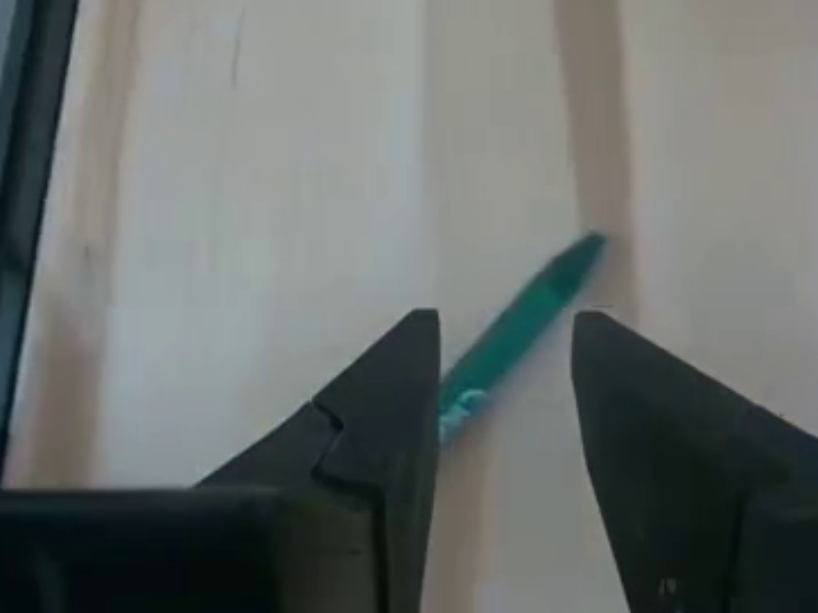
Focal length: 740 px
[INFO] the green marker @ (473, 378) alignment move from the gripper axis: left by 0.004 m; down by 0.021 m
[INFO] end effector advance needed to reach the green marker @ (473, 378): 0.021 m
